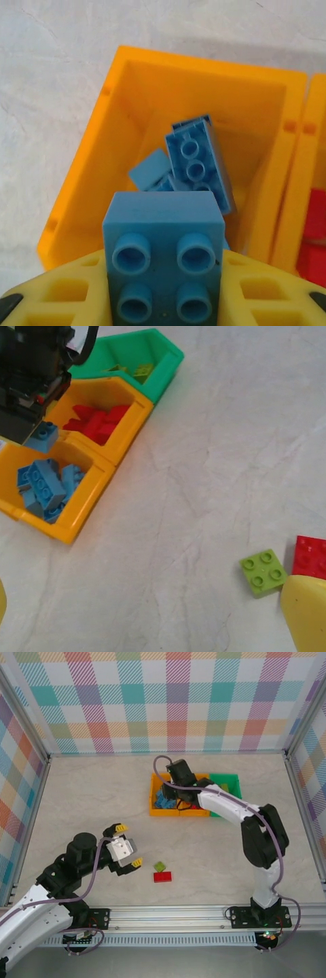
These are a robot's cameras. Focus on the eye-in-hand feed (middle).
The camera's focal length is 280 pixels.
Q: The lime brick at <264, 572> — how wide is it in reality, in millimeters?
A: The lime brick at <264, 572> is roughly 32 mm across.
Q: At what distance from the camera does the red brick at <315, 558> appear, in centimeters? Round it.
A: From the lens, the red brick at <315, 558> is about 23 cm away.
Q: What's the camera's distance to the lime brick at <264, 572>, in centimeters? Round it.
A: Along the camera's viewing axis, the lime brick at <264, 572> is 24 cm out.
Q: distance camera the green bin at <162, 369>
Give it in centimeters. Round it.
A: The green bin at <162, 369> appears at a camera distance of 45 cm.
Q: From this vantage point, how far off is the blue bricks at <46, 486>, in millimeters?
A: The blue bricks at <46, 486> appears at a camera distance of 367 mm.
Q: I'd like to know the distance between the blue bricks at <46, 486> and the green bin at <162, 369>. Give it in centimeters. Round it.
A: The segment joining the blue bricks at <46, 486> and the green bin at <162, 369> has a length of 26 cm.
